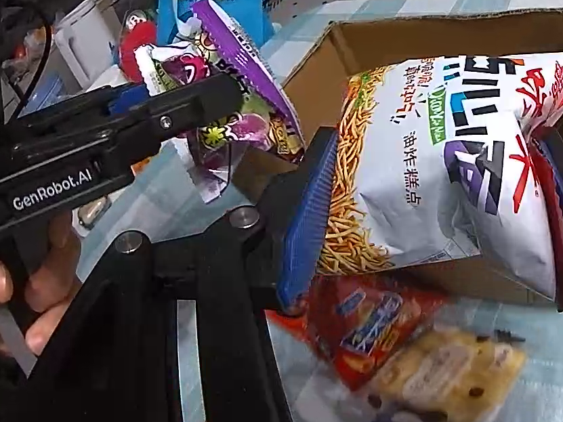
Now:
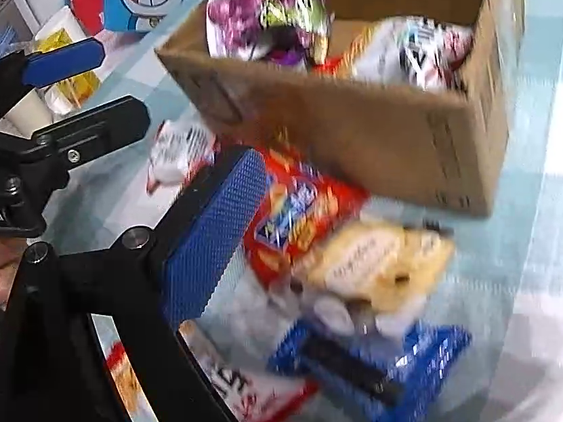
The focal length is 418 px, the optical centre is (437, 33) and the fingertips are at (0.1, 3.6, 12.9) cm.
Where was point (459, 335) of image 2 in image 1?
out of view
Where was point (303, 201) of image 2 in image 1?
[388, 311]
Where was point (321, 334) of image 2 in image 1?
out of view
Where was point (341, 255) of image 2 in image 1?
[417, 369]
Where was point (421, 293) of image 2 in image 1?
[494, 402]
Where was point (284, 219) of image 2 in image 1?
[371, 329]
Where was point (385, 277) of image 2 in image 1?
[460, 390]
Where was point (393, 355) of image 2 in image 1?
out of view
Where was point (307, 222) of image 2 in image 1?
[392, 328]
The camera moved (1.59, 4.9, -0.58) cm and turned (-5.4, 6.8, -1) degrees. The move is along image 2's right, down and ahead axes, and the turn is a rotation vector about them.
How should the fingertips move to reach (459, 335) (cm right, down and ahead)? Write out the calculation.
In image 1: out of view, so can't triangulate
Depth ~ 17.5 cm
Right of the camera ~ 1.2 cm
Down from the camera ~ 15.7 cm
From the fingertips = (right, down, depth) - fingertips = (1.2, 15.7, 17.5) - (0.1, 3.6, 12.9) = (1.1, 12.1, 4.6) cm
Would the fingertips close on that exact spot? no
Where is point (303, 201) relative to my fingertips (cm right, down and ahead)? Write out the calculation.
In image 1: (388, 311)
Lens distortion: too large to triangulate
Depth ~ 21.3 cm
Right of the camera ~ -7.5 cm
Down from the camera ~ 9.4 cm
From the fingertips = (right, down, depth) - fingertips = (-7.5, 9.4, 21.3) - (0.1, 3.6, 12.9) = (-7.6, 5.8, 8.4) cm
Would the fingertips close on that exact spot? no
